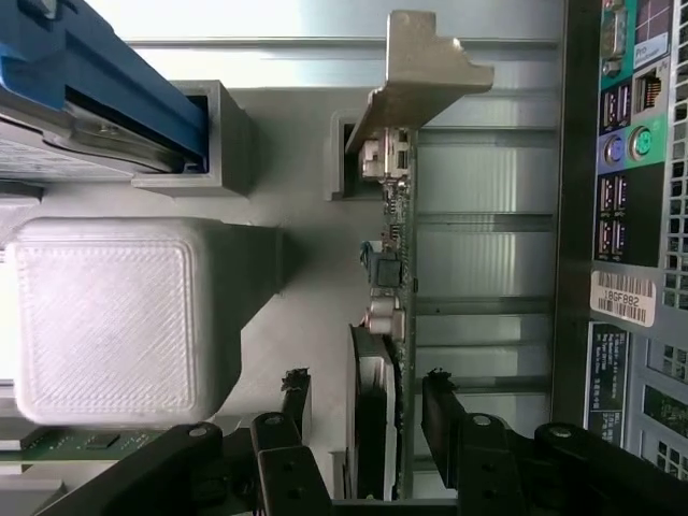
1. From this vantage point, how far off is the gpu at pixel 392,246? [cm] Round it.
approx. 14 cm
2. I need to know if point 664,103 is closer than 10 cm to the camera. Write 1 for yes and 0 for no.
0
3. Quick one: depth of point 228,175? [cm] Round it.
approx. 16 cm
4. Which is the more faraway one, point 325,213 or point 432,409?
point 325,213
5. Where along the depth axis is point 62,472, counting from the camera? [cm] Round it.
approx. 20 cm
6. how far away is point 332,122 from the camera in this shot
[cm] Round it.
approx. 15 cm
